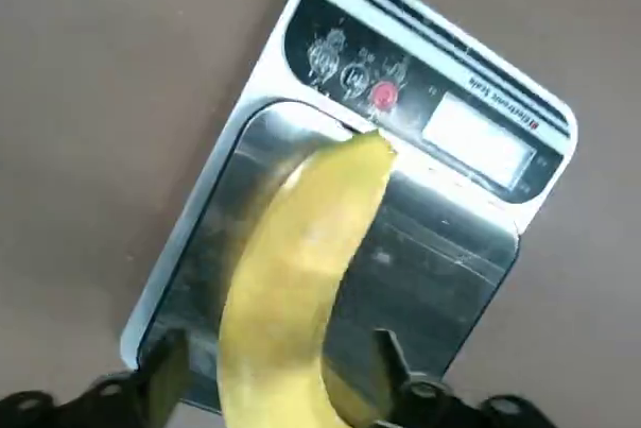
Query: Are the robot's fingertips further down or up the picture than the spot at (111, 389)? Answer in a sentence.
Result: The robot's fingertips are further up in the picture.
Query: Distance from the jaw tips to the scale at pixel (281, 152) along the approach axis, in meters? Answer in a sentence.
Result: Counting only the direction the gripper points, the scale at pixel (281, 152) is ahead of the jaw tips by 0.025 m.
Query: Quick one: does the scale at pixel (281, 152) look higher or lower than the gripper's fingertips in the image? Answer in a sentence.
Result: In the image, the scale at pixel (281, 152) appears higher than the gripper's fingertips.
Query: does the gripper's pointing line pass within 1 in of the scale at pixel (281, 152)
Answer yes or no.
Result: No.
